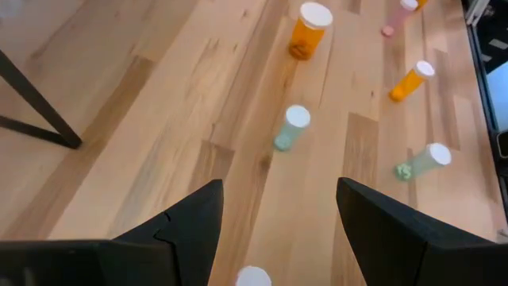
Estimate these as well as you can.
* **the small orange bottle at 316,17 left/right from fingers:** Right 2.6 inches
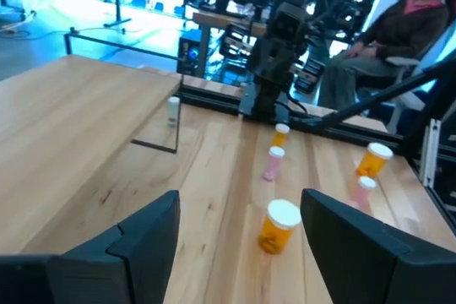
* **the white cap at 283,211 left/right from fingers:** Right 3.1 inches
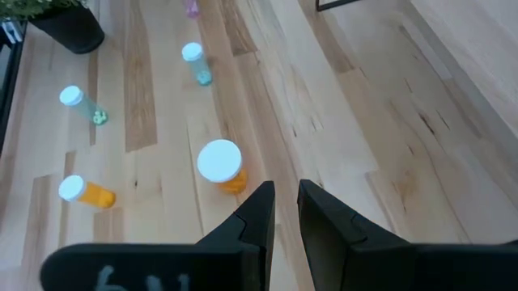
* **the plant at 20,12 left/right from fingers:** Left 12.3 inches
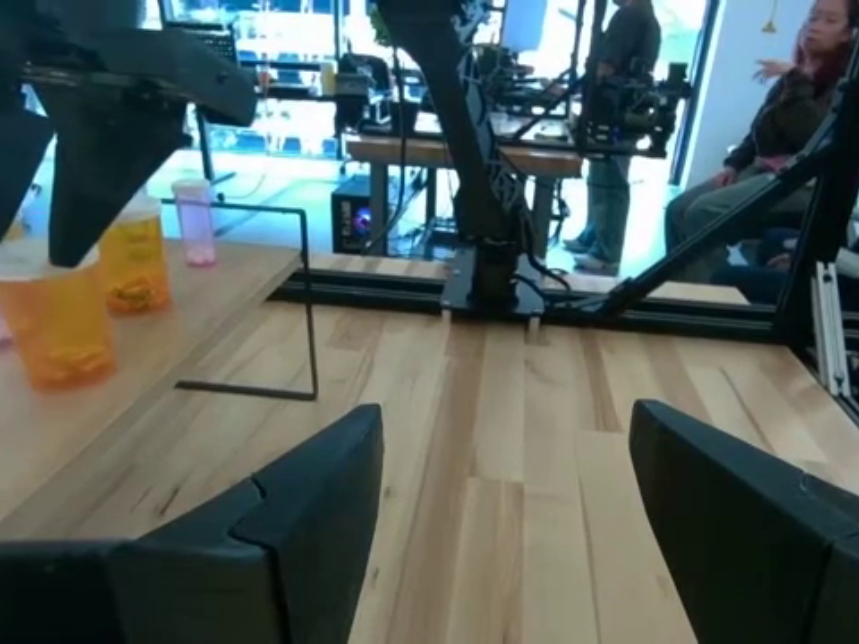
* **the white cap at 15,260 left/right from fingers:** Left 8.1 inches
